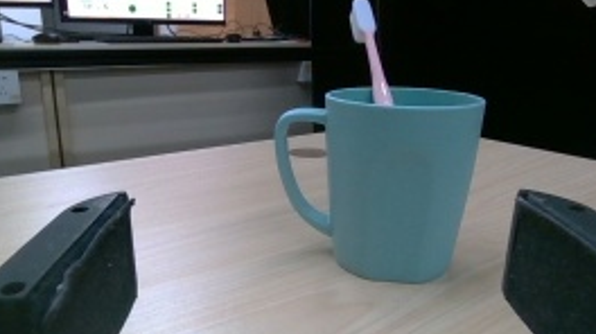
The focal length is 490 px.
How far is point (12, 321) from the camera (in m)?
0.062
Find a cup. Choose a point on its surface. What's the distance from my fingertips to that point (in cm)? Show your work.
Where the fingertips would meet: at (315, 220), depth ≈ 11.4 cm
Cup: at (400, 147), depth ≈ 24.4 cm
Ahead = object depth − fingertip depth = 24.4 − 11.4 = 13.0 cm
Right of the fingertips ≈ 5.4 cm
Down from the fingertips ≈ -2.7 cm
Total distance = √(ahead² + right² + down²) = √(13.0² + 5.4² + (-2.7)²) = 14.3 cm
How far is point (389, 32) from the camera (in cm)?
153.6
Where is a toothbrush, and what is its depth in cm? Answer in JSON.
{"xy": [362, 14], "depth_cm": 32.9}
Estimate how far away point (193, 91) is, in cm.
164.3
